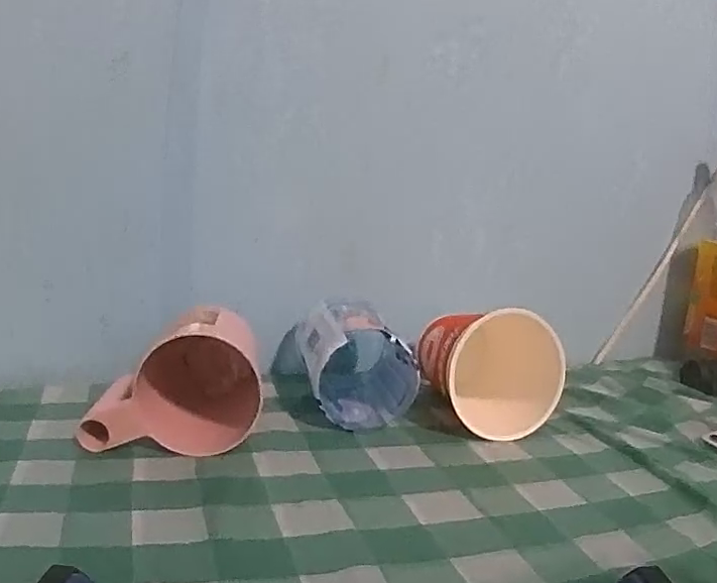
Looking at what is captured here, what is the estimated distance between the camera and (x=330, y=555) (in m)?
0.258

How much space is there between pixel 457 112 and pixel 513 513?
1.103 ft

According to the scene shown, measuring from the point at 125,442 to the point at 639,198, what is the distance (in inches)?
21.16

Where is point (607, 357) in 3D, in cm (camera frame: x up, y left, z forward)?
(-6.5, -26.7, 62.6)

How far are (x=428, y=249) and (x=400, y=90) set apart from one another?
136mm

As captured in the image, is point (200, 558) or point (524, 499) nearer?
point (200, 558)

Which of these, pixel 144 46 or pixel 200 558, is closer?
pixel 200 558

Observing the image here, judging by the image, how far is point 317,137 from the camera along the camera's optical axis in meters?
0.471

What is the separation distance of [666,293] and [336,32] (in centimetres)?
44.9

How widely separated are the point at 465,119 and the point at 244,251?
216 millimetres

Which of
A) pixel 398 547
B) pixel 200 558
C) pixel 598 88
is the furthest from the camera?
pixel 598 88

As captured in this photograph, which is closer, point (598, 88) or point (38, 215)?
point (38, 215)

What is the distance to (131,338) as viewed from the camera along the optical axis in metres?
0.450

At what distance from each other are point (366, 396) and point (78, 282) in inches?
8.98

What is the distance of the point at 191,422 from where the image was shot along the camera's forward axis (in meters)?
0.369

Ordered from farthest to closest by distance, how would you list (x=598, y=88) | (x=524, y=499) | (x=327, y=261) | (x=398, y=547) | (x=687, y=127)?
(x=687, y=127) > (x=598, y=88) > (x=327, y=261) > (x=524, y=499) > (x=398, y=547)

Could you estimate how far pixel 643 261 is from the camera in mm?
619

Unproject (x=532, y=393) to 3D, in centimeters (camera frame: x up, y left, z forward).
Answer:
(-7.1, -12.5, 42.6)

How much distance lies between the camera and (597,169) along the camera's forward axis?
0.572m

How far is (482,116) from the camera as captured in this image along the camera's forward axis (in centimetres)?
51.7

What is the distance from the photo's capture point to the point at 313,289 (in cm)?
49.5

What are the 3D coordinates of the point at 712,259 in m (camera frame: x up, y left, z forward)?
(0.046, -0.377, 0.588)

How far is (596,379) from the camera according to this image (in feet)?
1.792
